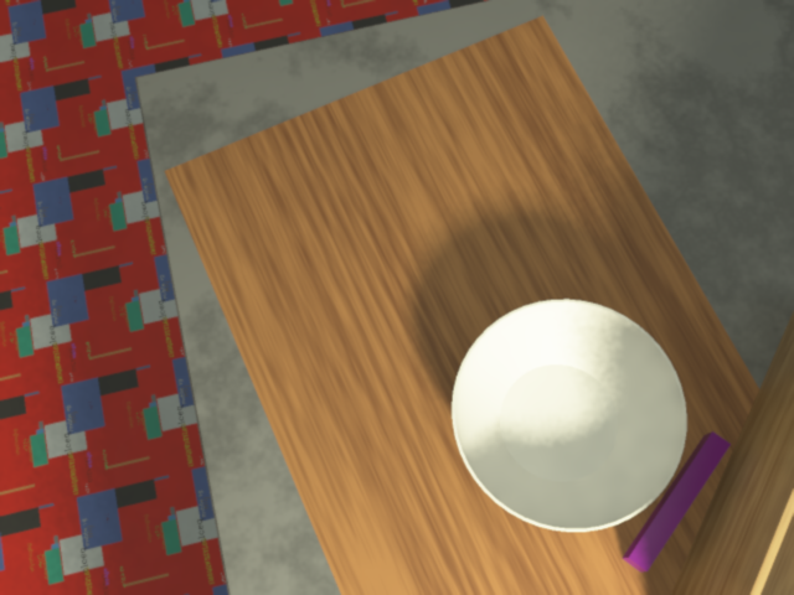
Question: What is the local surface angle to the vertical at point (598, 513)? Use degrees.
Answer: 35

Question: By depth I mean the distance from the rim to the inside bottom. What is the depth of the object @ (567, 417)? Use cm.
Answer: 5

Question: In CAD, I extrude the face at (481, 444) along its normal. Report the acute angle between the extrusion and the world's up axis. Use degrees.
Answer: 45

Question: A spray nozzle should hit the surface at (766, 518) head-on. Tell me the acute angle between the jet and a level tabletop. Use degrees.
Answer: 0

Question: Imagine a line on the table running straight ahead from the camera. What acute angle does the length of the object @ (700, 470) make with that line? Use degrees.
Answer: 39

